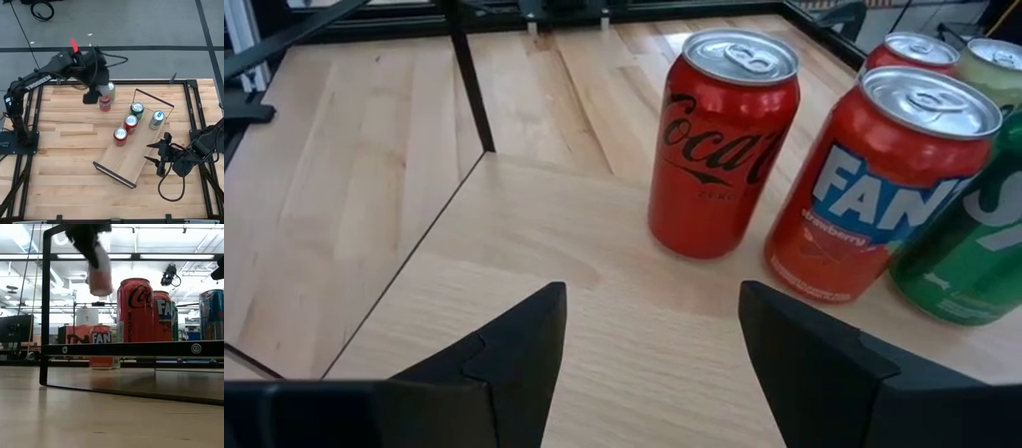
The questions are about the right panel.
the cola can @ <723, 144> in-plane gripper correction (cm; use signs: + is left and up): -3.7, 2.6
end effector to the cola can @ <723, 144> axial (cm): 9.5
